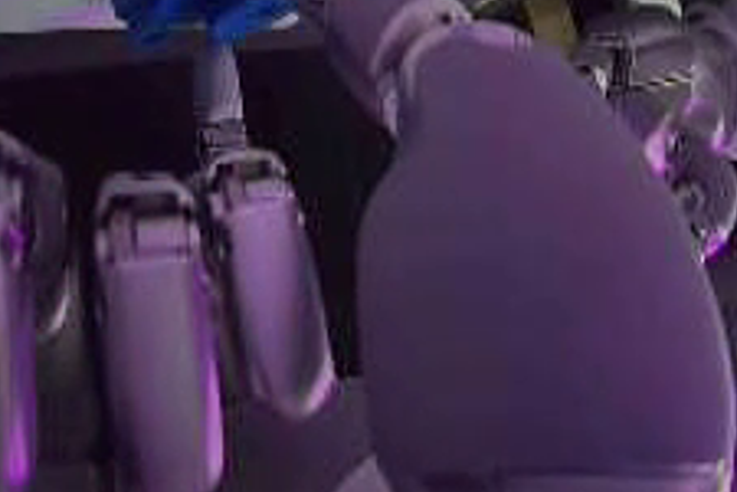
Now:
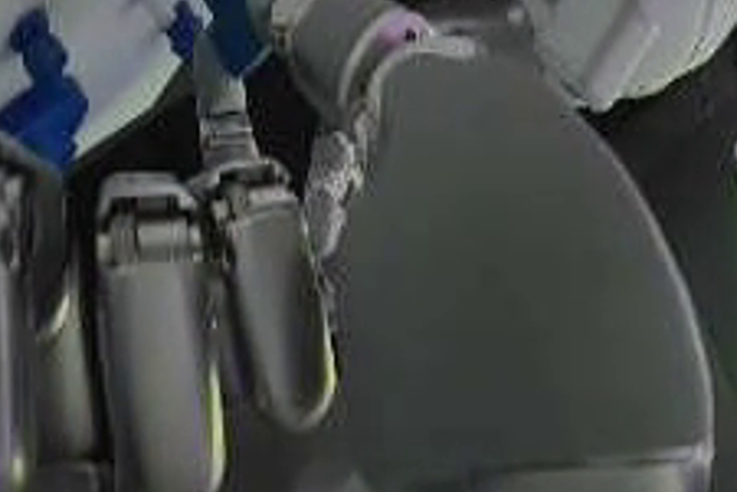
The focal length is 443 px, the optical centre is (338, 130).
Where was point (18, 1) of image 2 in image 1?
out of view
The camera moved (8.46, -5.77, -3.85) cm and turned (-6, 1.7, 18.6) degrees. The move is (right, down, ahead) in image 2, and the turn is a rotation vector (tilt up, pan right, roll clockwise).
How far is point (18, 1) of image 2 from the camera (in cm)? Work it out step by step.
Match in image 1: out of view, so can't triangulate
Estimated depth: about 10.6 cm
